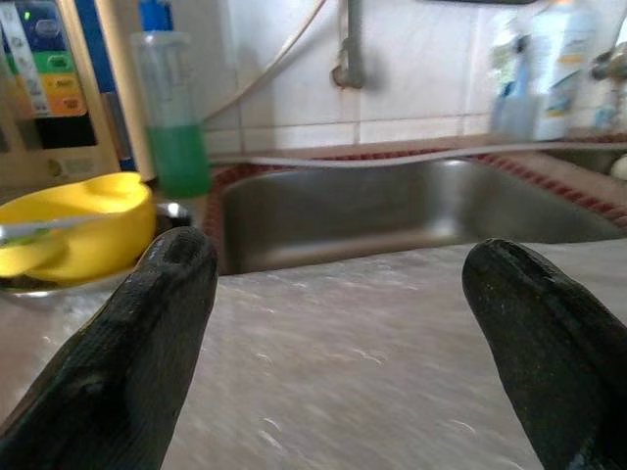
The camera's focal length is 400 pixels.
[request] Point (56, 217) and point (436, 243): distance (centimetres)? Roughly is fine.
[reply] Around 52 cm
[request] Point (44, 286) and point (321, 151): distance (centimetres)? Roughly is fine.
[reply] Around 45 cm
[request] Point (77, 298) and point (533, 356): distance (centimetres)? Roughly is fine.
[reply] Around 27 cm
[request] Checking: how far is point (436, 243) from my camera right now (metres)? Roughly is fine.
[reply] Around 0.64 m
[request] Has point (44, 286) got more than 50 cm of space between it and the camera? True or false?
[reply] False
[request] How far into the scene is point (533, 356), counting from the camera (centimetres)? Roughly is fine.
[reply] Around 7 cm
